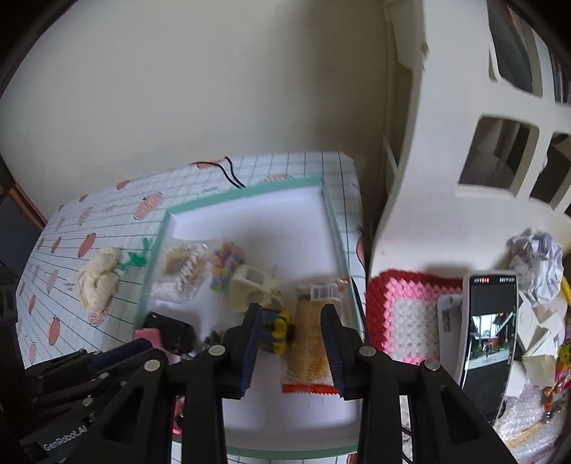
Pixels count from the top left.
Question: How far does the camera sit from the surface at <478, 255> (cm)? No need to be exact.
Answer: 18 cm from the camera.

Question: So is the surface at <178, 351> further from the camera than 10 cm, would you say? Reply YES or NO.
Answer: YES.

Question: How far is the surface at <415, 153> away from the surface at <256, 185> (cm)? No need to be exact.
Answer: Around 21 cm.

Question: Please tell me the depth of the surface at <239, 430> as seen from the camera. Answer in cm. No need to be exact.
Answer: It's about 14 cm away.

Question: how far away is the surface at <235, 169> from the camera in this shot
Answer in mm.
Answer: Somewhere near 360 mm.

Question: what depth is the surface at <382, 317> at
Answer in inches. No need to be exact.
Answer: The depth is 8 in.

